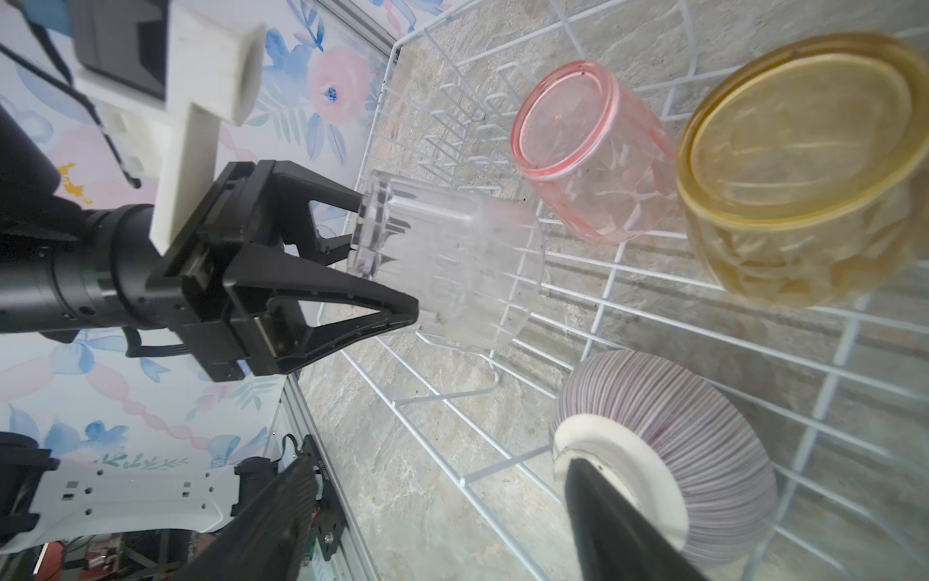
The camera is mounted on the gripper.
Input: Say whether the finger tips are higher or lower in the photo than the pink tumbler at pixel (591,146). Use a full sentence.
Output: In the photo, the finger tips appear lower than the pink tumbler at pixel (591,146).
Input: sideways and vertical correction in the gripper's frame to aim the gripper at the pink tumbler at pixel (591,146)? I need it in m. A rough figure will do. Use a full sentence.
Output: To center the pink tumbler at pixel (591,146) on the tool axis, the gripper moves 0.08 m to the right and 0.07 m up.
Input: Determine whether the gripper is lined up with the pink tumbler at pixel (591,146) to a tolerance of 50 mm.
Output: no
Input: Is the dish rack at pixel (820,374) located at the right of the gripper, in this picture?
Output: yes
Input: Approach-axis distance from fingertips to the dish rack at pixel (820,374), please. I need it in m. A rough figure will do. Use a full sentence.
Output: The axial distance from the jaws to the dish rack at pixel (820,374) is 0.07 m.
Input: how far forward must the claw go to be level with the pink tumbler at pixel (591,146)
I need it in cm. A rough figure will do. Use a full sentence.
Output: The forward offset of the pink tumbler at pixel (591,146) from the gripper's fingertips along the gripper's pointing direction is 12 cm.
